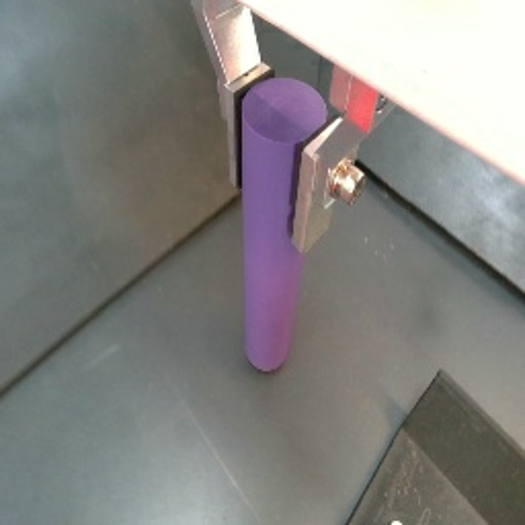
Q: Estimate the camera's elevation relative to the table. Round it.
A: Roughly 23cm
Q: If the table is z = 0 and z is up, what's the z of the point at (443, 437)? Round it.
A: Roughly 2cm
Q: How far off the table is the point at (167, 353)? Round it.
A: Roughly 0cm
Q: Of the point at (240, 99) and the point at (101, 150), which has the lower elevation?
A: The point at (101, 150)
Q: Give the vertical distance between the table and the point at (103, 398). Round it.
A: Roughly 0cm
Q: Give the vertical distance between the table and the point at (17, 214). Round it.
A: Roughly 6cm
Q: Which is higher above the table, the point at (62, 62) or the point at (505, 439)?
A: The point at (62, 62)
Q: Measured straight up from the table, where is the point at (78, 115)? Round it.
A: Roughly 9cm
